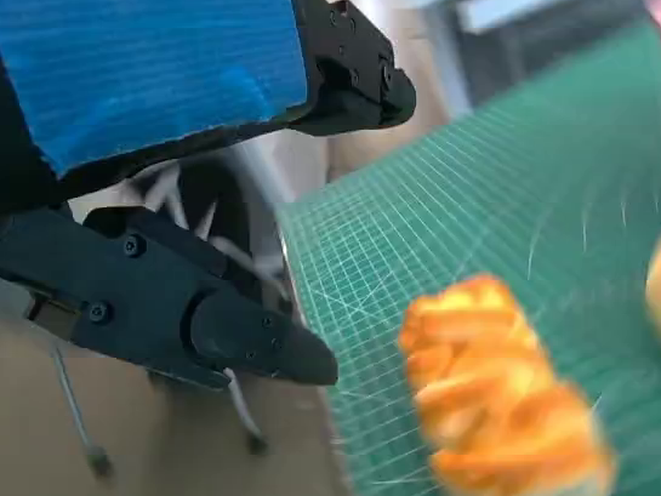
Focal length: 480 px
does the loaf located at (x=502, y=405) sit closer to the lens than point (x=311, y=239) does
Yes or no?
yes

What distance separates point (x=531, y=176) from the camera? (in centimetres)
36.6 centimetres

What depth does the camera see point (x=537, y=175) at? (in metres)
0.365 metres

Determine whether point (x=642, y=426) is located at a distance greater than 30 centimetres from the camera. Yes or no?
no

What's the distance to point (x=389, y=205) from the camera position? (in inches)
16.2 inches

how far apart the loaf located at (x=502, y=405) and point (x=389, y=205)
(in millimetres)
256 millimetres

